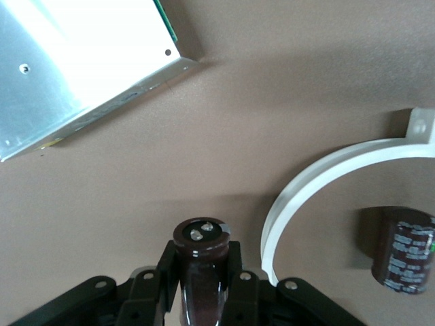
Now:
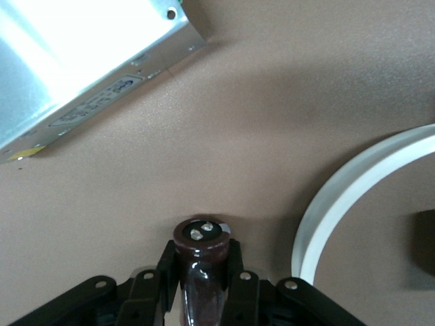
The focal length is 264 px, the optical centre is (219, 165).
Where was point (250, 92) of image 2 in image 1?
[233, 104]
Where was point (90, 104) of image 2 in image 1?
[103, 110]
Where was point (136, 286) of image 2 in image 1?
on the gripper
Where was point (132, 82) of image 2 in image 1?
[136, 93]
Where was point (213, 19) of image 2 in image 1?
[204, 43]
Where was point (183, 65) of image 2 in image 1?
[179, 79]
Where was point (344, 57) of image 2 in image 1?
[311, 81]
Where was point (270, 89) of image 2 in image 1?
[250, 104]
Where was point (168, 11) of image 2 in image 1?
[166, 50]
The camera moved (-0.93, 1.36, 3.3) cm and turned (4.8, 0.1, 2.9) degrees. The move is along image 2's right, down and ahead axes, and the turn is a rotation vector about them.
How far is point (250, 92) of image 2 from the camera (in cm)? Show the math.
Same point in image 1: (233, 104)
Lens distortion: small
Without the rotation = (233, 104) rotated by (-4.8, -0.1, -2.9) degrees = (230, 126)
Disparity in y = 126 − 92 = 34 px
Pixels from centre = 126 − 165 = -39 px
Depth = (focal length × move down − pixels from centre × move ahead) ÷ disparity = (264 × 1.36 − (-39) × 3.3) ÷ 34 = (359.04 − (-128.7)) ÷ 34 = 487.74 ÷ 34 = 14.3 cm
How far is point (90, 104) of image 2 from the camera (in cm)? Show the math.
Same point in image 1: (103, 110)
Lens distortion: small
Without the rotation = (103, 110) rotated by (-4.8, -0.1, -2.9) degrees = (102, 139)
Disparity in y = 139 − 104 = 35 px
Pixels from centre = 139 − 165 = -26 px
Depth = (focal length × move down − pixels from centre × move ahead) ÷ disparity = (264 × 1.36 − (-26) × 3.3) ÷ 35 = (359.04 − (-85.8)) ÷ 35 = 444.84 ÷ 35 = 12.7 cm
